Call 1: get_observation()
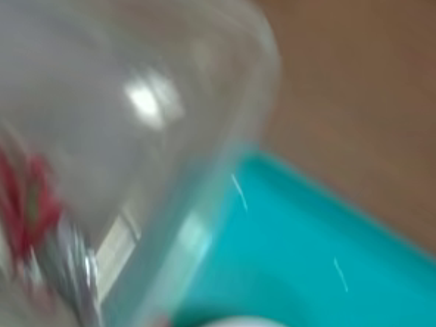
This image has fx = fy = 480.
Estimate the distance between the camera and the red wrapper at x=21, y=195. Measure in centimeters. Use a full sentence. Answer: The red wrapper at x=21, y=195 is at a depth of 27.9 centimeters.
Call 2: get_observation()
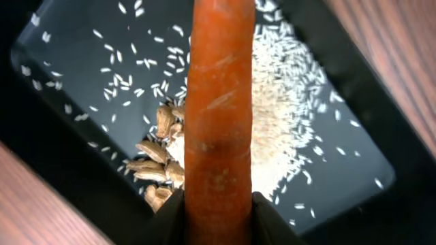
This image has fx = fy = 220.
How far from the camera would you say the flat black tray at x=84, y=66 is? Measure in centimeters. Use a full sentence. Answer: Seen from the camera, the flat black tray at x=84, y=66 lies at a depth of 15.5 centimeters.
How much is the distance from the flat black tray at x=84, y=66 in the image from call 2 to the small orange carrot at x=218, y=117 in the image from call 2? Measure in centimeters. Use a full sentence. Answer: Taking depth into account, the flat black tray at x=84, y=66 in the image from call 2 and the small orange carrot at x=218, y=117 in the image from call 2 are 13.2 centimeters apart.
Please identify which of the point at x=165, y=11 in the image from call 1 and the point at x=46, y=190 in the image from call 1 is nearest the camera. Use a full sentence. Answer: Of the two, the point at x=165, y=11 in the image from call 1 and the point at x=46, y=190 in the image from call 1, the one nearest the camera is the point at x=46, y=190 in the image from call 1.
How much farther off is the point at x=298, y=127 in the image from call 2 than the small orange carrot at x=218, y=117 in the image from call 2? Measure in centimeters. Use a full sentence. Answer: The range offset of the point at x=298, y=127 in the image from call 2 beyond the small orange carrot at x=218, y=117 in the image from call 2 is 7.8 centimeters.
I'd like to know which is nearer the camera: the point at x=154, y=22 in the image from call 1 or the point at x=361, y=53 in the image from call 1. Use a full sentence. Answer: Of the two, the point at x=154, y=22 in the image from call 1 and the point at x=361, y=53 in the image from call 1, the one nearest the camera is the point at x=154, y=22 in the image from call 1.
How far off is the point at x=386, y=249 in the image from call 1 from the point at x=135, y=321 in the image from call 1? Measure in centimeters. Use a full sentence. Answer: From the point at x=135, y=321 in the image from call 1 to the point at x=386, y=249 in the image from call 1 it is 19.3 centimeters.
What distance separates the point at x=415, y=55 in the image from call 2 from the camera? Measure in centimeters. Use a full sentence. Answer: Along the camera's viewing axis, the point at x=415, y=55 in the image from call 2 is 13.1 centimeters out.
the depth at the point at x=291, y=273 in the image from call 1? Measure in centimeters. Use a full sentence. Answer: The point at x=291, y=273 in the image from call 1 appears at a camera distance of 34.3 centimeters.
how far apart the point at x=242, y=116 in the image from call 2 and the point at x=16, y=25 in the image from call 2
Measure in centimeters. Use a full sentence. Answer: Measured in 3D, the distance from the point at x=242, y=116 in the image from call 2 to the point at x=16, y=25 in the image from call 2 is 17.3 centimeters.
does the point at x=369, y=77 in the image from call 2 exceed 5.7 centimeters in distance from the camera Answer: Yes.
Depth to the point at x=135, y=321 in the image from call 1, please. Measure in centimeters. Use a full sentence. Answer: Looking through the camera, the point at x=135, y=321 in the image from call 1 is about 29.3 centimeters away.
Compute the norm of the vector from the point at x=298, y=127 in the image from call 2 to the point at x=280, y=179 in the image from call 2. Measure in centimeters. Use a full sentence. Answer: From the point at x=298, y=127 in the image from call 2 to the point at x=280, y=179 in the image from call 2 it is 4.1 centimeters.
